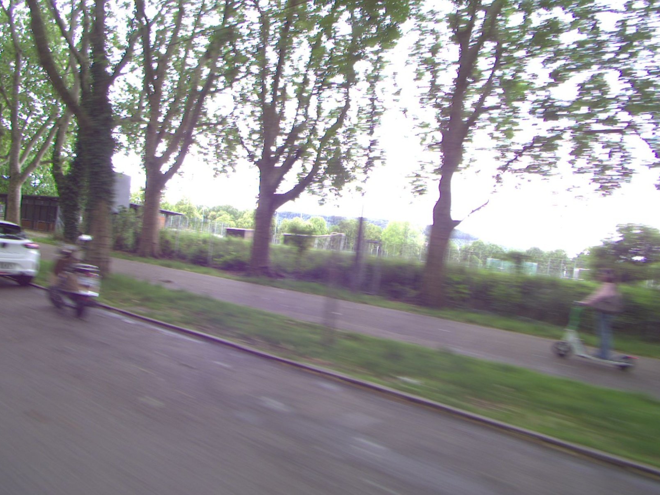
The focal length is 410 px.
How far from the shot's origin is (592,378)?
7.05m

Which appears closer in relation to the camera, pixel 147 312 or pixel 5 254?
pixel 147 312

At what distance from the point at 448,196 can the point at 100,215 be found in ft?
33.6

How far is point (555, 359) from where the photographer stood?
27.2 ft

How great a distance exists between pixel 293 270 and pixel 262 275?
2104 millimetres

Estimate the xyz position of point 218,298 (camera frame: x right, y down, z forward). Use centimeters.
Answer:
(-279, 124, 1005)

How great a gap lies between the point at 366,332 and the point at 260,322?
2240 millimetres

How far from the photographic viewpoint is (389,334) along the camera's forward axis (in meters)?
8.70

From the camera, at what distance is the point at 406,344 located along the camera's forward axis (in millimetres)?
7763

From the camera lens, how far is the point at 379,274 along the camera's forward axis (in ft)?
50.4

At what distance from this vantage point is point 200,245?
2354 cm

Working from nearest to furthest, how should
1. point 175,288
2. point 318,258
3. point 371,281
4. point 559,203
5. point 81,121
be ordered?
point 81,121, point 175,288, point 371,281, point 318,258, point 559,203

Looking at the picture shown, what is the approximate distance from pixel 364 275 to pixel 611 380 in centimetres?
936

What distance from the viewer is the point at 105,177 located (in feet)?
34.6

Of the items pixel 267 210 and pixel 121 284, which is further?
pixel 267 210

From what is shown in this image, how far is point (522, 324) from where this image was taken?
37.7 feet

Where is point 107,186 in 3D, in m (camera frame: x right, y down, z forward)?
(-5.93, -1.57, 10.62)

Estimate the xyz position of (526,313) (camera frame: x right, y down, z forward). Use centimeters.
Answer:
(659, 216, 1400)

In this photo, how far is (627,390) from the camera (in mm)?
6251

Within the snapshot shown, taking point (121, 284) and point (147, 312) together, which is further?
point (121, 284)

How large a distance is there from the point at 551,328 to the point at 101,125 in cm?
1302

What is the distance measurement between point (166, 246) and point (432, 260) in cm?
1443

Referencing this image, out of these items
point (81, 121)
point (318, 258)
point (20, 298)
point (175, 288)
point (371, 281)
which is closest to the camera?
point (20, 298)
